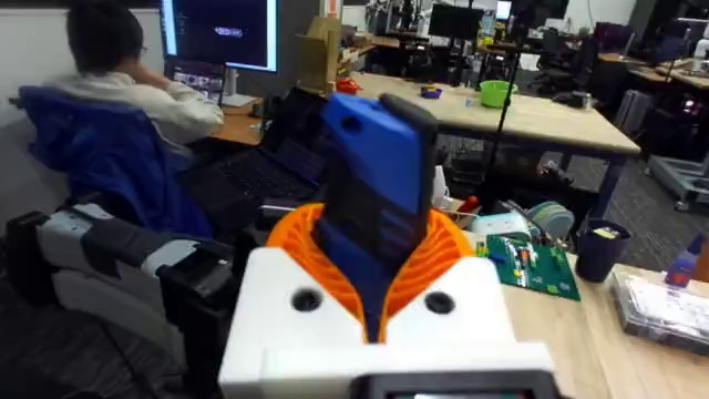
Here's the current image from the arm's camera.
- From the camera, how far is the spot at (193, 151)? Reply in plain English.
- Seen from the camera, the spot at (193, 151) lies at a depth of 1.58 meters.
- From the camera, how far is the spot at (545, 108)? Reply in plain English.
- Seen from the camera, the spot at (545, 108) lies at a depth of 2.58 meters.
- From the camera, how far is the spot at (167, 264)? Reply in plain English.
- Seen from the camera, the spot at (167, 264) lies at a depth of 0.39 meters.
